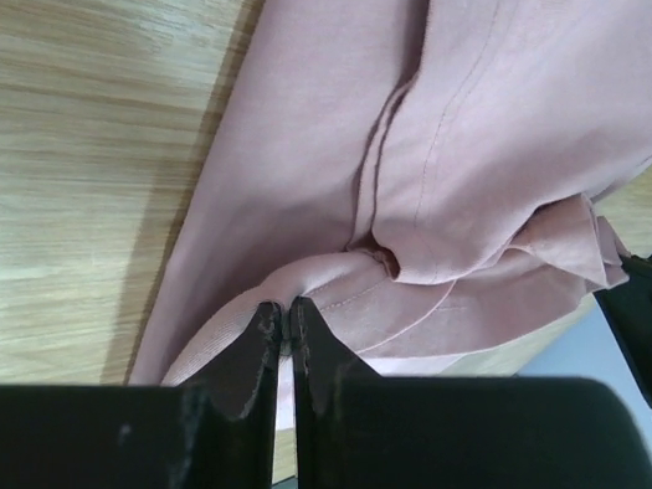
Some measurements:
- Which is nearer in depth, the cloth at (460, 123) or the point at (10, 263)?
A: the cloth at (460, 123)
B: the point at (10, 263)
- B
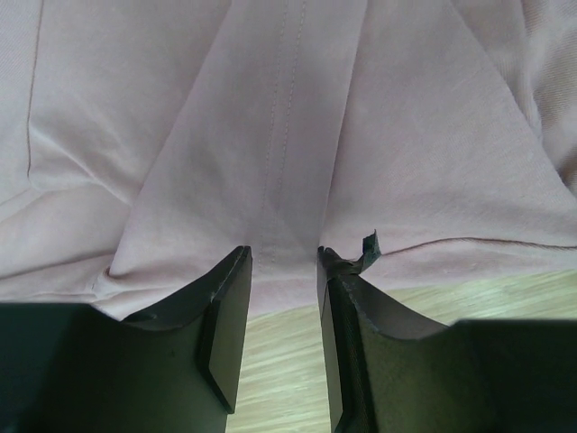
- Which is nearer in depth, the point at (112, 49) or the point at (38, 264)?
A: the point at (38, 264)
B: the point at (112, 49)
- B
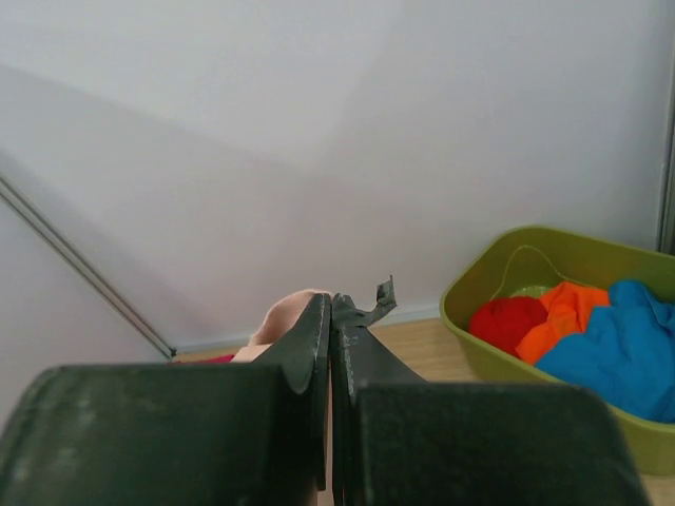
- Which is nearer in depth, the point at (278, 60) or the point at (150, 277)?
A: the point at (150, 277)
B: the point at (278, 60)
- B
